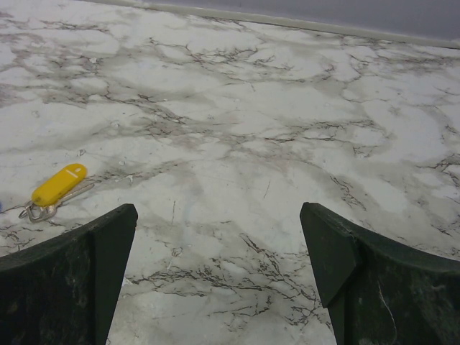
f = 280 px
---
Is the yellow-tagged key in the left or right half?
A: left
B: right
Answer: A
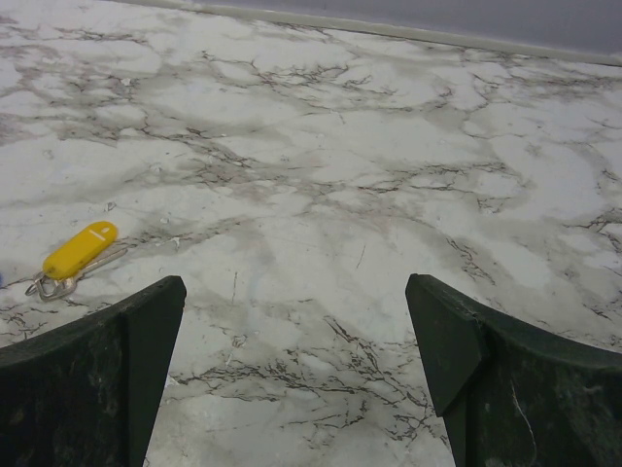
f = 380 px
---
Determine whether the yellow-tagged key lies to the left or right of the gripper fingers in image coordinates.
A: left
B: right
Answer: A
